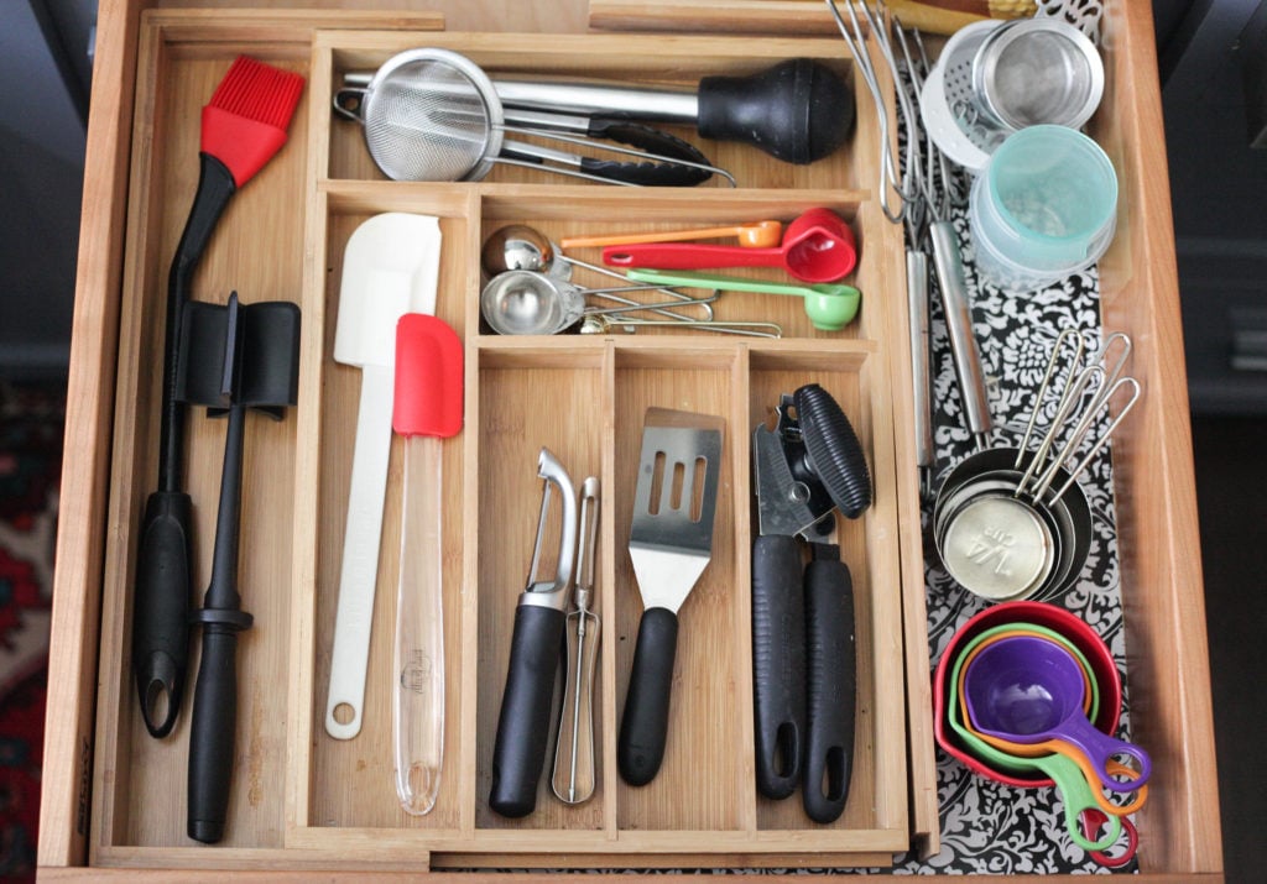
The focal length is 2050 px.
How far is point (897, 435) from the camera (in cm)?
91.9
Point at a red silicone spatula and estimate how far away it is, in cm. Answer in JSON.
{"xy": [422, 549], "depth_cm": 91.1}
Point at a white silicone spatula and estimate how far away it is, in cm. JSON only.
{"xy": [371, 349], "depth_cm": 93.1}
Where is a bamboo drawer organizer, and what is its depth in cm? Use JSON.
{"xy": [489, 487], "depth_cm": 93.0}
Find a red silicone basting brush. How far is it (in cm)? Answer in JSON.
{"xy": [167, 507], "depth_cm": 90.0}
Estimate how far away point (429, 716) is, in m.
0.89
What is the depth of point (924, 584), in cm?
91.9
